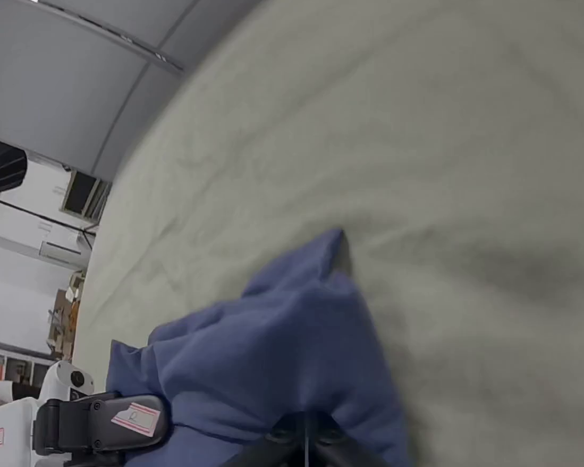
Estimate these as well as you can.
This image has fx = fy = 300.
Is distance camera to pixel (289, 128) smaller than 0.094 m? No
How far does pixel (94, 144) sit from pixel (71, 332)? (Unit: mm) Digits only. 2636
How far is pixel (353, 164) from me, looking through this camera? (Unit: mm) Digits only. 160
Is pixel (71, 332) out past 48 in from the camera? Yes
